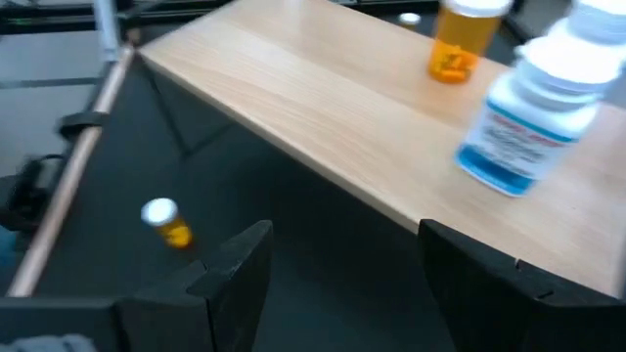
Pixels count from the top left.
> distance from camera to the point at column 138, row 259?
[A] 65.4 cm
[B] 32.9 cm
B
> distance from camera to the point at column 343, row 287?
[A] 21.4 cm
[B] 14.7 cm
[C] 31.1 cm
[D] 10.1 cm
C
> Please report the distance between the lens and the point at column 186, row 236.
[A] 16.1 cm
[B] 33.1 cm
B
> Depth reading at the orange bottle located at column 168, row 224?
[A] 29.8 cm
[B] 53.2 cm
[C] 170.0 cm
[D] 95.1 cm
A
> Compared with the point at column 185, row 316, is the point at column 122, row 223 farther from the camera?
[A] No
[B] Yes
B
